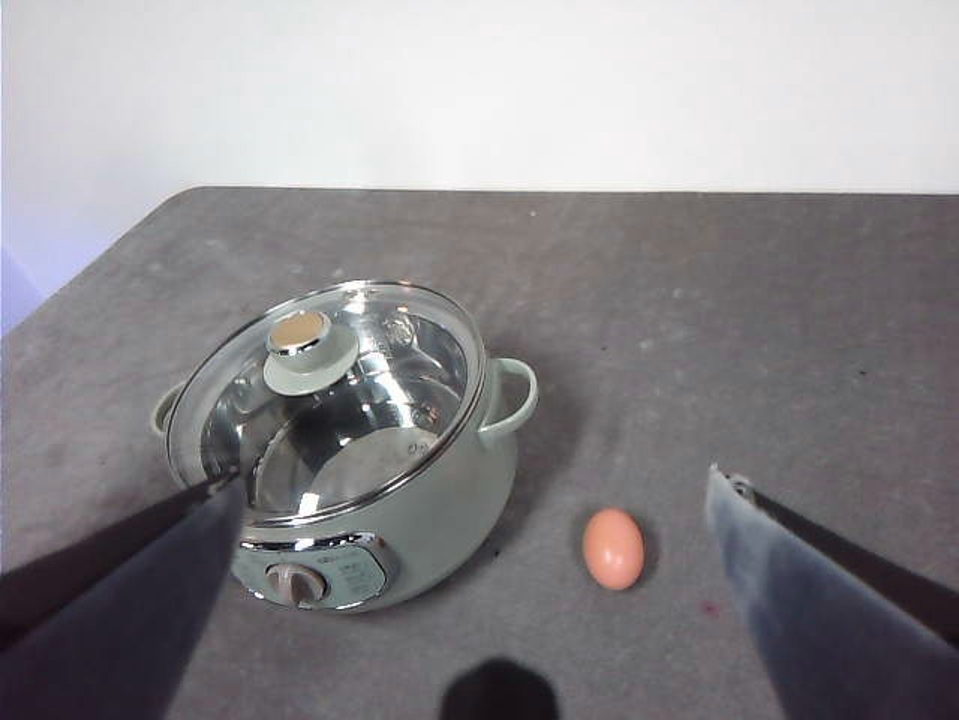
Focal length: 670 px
Lateral offset direction of the pot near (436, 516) relative to the TCP: left or right?
Left

I'm the arm. In my wrist camera, how far is the egg above or below where I'm pointing? (in centimeters) A rough figure will do.
Down: 22 cm

gripper has to go right for the egg?
Yes

